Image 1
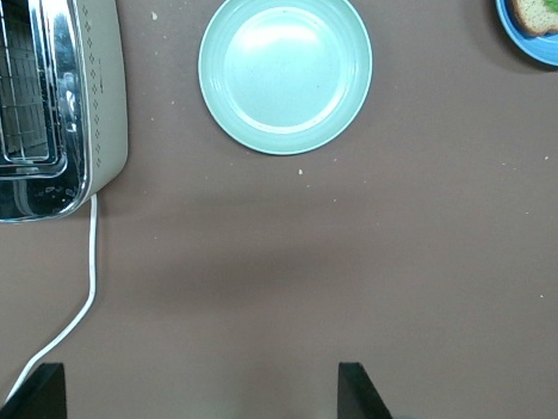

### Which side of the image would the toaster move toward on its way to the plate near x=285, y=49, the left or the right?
Right

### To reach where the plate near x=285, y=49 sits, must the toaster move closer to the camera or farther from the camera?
Farther

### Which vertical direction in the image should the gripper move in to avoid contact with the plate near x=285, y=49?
Down

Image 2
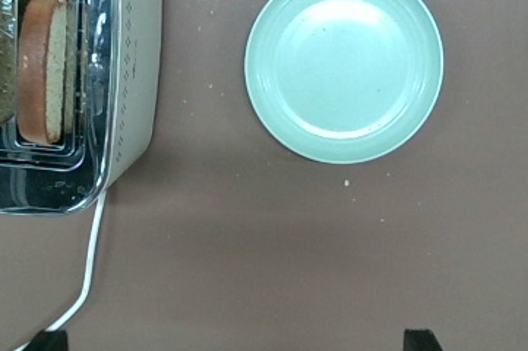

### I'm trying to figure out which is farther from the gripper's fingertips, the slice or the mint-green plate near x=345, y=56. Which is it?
The mint-green plate

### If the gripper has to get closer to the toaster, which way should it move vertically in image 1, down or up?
Up

